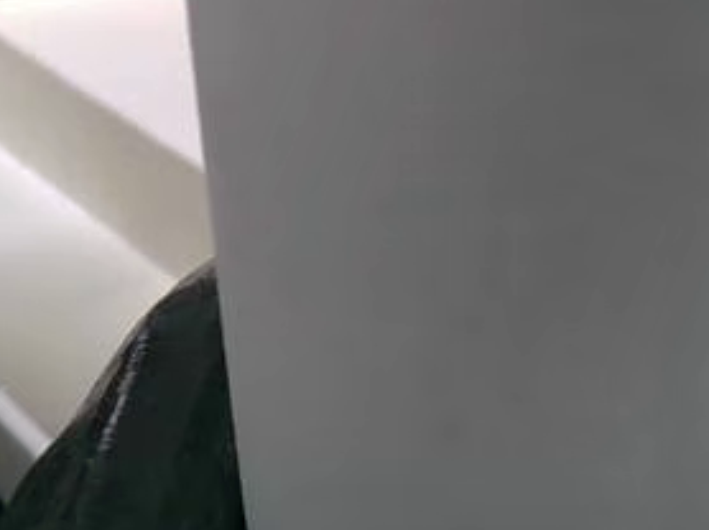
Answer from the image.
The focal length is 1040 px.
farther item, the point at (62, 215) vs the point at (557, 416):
The point at (62, 215)
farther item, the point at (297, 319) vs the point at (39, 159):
The point at (39, 159)
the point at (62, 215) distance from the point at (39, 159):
1.7 cm
